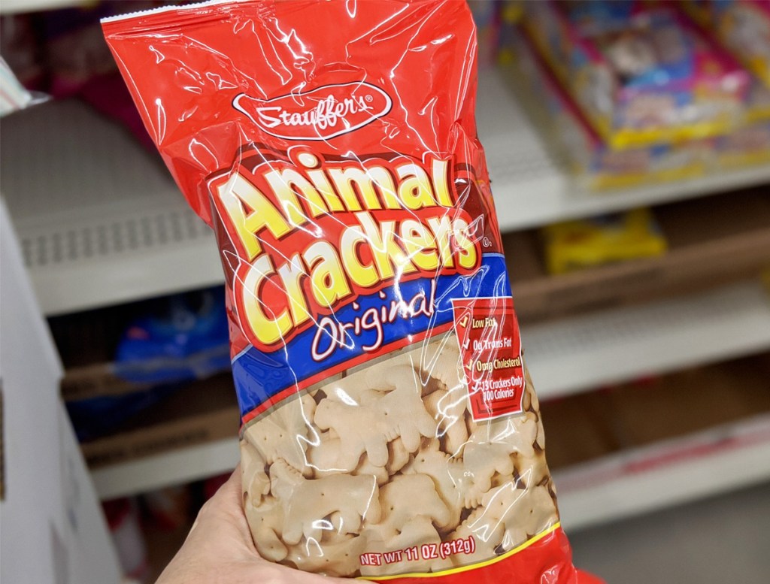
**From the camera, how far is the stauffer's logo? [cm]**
52.4

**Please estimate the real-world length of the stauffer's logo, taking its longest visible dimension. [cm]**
7.3

